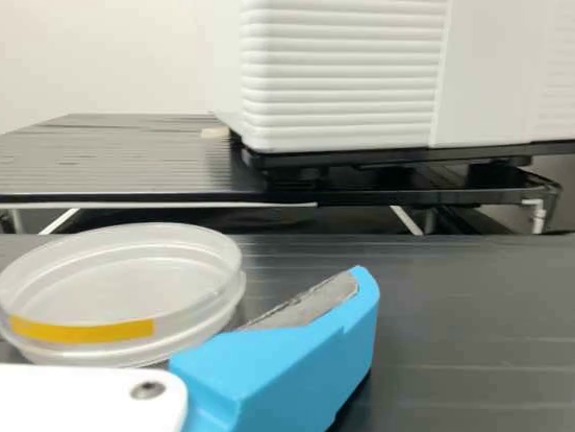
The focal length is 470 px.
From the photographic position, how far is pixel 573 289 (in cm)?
21.3

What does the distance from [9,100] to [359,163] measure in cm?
87.1

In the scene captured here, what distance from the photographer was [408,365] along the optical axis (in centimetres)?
15.9

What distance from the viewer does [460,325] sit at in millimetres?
184

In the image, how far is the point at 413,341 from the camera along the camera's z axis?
0.565 ft

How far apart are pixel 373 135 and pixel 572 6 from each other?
154mm

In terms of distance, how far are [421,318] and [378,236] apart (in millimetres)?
90

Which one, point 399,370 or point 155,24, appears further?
point 155,24

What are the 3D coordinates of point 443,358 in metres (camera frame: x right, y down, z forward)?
(0.055, 0.050, 0.163)

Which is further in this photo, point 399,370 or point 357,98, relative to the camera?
point 357,98

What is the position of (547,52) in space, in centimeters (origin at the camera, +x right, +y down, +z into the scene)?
(17.6, -11.1, 31.9)

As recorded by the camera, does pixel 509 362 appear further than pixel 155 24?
No

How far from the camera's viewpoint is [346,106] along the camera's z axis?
0.31 meters

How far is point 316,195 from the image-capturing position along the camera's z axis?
0.39m

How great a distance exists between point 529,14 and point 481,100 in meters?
0.06

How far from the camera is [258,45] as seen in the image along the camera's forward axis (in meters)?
0.29

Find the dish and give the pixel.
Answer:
[131,272]

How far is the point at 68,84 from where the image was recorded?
36.81 inches
